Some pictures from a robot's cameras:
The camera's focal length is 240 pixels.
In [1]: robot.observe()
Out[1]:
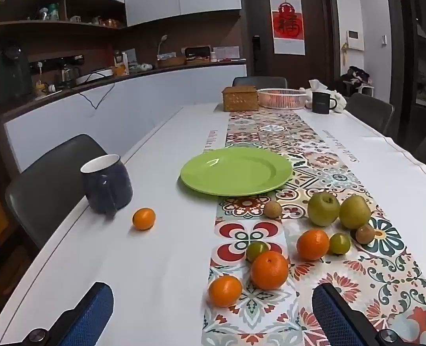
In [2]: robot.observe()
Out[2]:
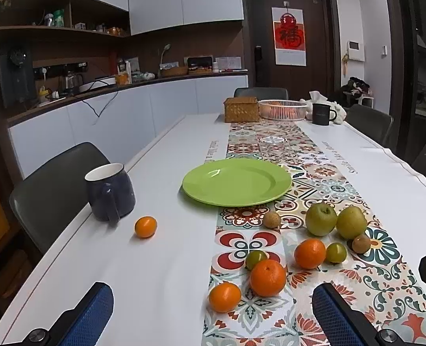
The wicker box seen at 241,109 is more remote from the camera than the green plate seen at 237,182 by 22.4 inches.
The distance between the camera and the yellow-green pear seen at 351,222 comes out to 11.7 inches.
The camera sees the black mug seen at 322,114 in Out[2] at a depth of 39.8 inches.
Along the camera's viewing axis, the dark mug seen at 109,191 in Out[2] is 14.6 inches out.
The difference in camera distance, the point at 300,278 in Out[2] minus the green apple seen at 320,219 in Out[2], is -1.9 inches.
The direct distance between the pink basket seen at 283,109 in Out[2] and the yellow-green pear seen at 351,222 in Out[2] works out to 34.5 inches.
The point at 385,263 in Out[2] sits 10.2 inches from the camera.
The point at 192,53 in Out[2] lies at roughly 86.8 inches from the camera.
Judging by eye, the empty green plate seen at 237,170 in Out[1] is 19.6 inches from the camera.
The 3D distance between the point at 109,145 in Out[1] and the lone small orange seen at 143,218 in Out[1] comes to 48.6 inches.
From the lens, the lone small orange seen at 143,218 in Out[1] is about 13.5 inches away.
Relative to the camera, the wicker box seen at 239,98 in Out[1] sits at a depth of 41.4 inches.
